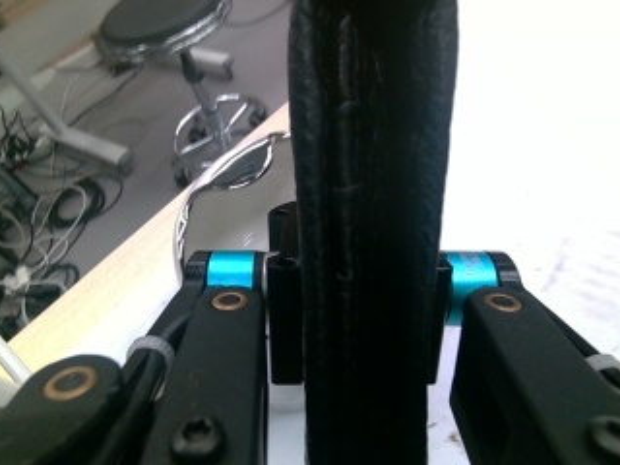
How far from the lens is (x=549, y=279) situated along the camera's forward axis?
279mm

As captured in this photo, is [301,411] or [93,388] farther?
[301,411]

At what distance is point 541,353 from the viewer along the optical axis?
6.3 centimetres

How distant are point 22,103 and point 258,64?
1.005m

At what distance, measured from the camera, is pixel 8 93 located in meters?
1.888

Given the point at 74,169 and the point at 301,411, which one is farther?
the point at 74,169

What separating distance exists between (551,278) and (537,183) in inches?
3.34

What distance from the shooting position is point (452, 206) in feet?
1.076

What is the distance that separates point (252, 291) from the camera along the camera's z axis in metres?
0.079

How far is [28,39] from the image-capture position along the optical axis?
137.8 centimetres

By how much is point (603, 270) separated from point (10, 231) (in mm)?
1509

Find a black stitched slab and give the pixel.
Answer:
(372, 194)

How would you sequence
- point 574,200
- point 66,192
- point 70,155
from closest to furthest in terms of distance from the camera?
point 574,200
point 66,192
point 70,155

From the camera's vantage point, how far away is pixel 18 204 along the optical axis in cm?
133.7

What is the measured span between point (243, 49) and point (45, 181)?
0.945 meters

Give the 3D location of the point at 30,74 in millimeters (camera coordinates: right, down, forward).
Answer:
(-969, -547, 1429)

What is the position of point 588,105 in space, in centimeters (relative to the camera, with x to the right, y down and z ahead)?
(24.1, -11.0, 36.5)

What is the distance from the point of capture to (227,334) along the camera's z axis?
6.7 cm
